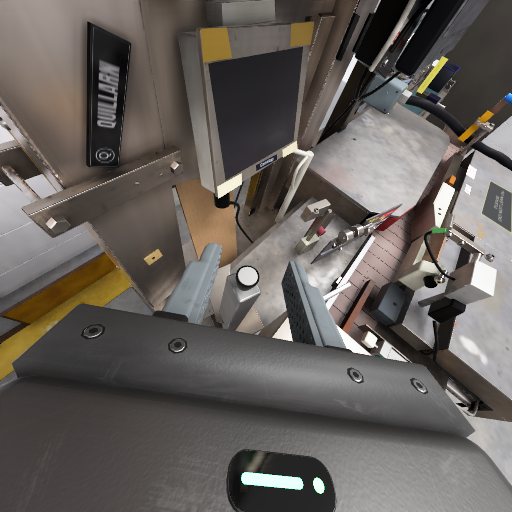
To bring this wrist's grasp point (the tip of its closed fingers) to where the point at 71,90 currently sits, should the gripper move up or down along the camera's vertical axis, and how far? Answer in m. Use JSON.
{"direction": "up", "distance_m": 0.128}

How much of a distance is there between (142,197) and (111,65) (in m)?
0.138

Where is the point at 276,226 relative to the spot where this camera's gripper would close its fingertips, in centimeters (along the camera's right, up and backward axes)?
(5.4, 8.2, -38.9)

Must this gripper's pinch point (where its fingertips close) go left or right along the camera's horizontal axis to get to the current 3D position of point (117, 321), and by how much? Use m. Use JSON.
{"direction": "left", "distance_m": 0.035}

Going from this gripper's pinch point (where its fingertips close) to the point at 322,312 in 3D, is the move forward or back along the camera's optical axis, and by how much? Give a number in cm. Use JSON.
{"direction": "back", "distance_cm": 4.8}

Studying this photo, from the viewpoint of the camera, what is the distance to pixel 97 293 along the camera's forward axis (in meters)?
1.169

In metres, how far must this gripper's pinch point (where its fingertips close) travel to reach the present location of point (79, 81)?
0.185

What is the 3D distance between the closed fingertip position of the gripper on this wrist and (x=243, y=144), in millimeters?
183

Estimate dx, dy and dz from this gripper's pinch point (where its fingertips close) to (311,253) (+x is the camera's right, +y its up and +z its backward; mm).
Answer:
(129, 12, -333)

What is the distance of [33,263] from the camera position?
1.079m

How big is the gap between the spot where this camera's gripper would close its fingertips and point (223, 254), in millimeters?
444

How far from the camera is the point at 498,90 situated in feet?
6.131

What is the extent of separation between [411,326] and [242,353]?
1.446 feet

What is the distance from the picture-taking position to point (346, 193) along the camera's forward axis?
0.514 metres

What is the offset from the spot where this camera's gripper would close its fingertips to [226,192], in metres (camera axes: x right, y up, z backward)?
(-0.038, 0.092, -0.133)

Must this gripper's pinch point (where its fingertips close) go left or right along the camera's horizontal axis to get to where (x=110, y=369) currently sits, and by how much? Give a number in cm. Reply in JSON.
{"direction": "left", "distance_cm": 3.0}

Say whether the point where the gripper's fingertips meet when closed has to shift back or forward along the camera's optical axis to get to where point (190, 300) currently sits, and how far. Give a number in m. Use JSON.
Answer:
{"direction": "back", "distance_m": 0.064}

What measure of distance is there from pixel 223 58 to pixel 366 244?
0.449 m

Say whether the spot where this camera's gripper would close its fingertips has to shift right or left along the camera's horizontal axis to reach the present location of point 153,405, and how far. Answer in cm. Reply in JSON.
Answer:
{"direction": "left", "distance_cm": 1.8}

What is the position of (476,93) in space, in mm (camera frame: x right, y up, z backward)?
(2030, 1496, -1955)
